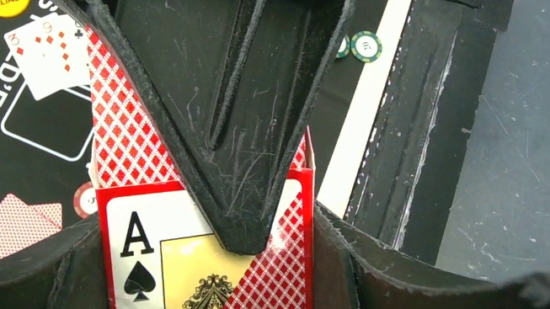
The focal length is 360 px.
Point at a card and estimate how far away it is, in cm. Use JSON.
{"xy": [176, 277], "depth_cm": 10.8}
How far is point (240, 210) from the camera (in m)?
0.104
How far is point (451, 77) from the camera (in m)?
0.437
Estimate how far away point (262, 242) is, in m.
0.108
